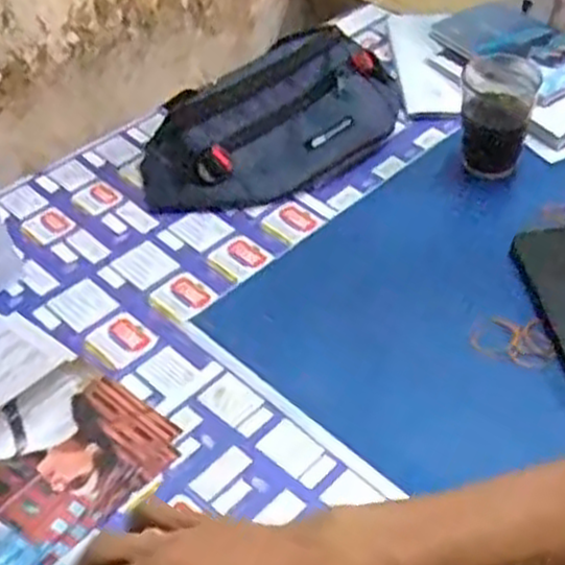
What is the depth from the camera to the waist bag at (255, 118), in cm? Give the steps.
Edges: (147, 202), (382, 64)
True span across the line of sight ≈ 24.0 cm
Apparent span = √((382 - 147)² + (202 - 64)²) = 273 px
Focal length ≈ 800 px
Distance from the camera = focal length · true span / apparent span = 800 · 24.0 / 273 = 70.3 cm
